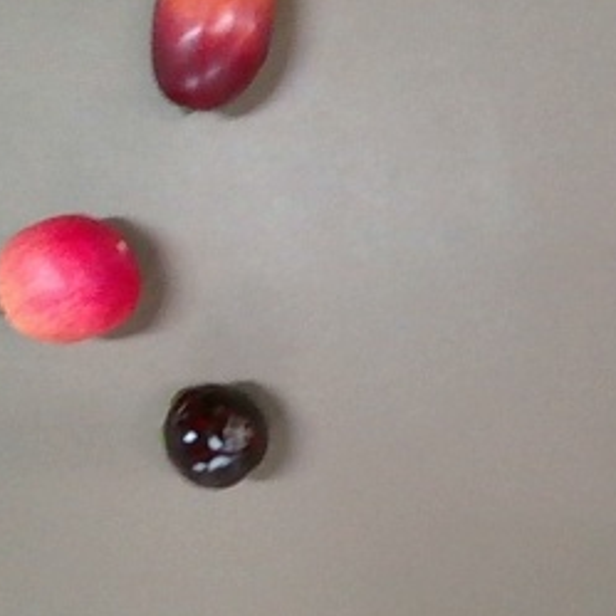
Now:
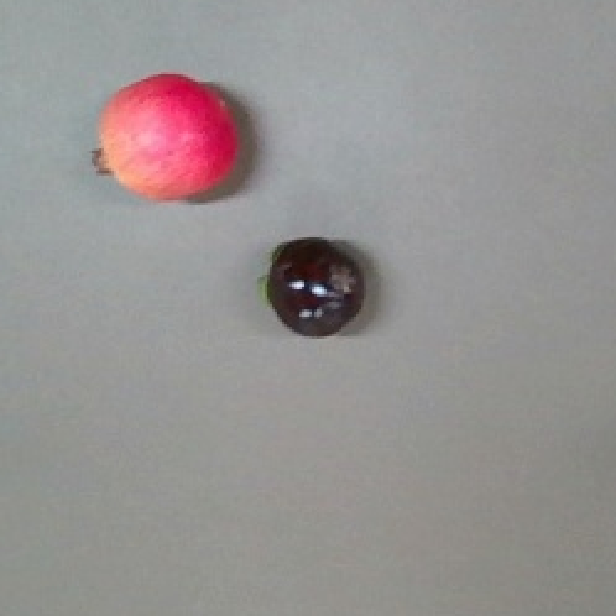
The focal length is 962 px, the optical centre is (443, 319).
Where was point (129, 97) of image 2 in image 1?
[17, 244]
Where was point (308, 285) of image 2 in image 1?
[201, 437]
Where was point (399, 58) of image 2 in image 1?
[307, 194]
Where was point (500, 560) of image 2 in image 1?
out of view
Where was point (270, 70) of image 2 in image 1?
[177, 206]
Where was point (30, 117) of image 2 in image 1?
out of view
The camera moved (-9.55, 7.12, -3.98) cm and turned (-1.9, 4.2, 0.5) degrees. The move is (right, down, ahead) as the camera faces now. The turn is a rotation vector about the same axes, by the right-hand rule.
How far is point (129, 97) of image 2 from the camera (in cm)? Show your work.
In image 1: (17, 244)
Lens distortion: small
Corrected for the turn = (17, 244) rotated by (1.9, -4.2, -0.5) degrees = (-73, 213)
Disparity in x = -73 - 129 = -202 px
Pixels from centre = -73 - 443 = -516 px
Depth = (focal length · move right - pixels from centre · move ahead) / disparity = (962 · (-9.55) - (-516) · (-3.98)) / (-202) = (-9187.1 - 2053.68) / (-202) = -11240.78 / (-202) = 55.6 cm
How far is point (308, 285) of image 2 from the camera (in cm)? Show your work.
In image 1: (201, 437)
Lens distortion: small
Corrected for the turn = (201, 437) rotated by (1.9, -4.2, -0.5) degrees = (126, 409)
Disparity in x = 126 - 308 = -182 px
Pixels from centre = 126 - 443 = -317 px
Depth = (focal length · move right - pixels from centre · move ahead) / disparity = (962 · (-9.55) - (-317) · (-3.98)) / (-182) = (-9187.1 - 1261.66) / (-182) = -10448.76 / (-182) = 57.4 cm
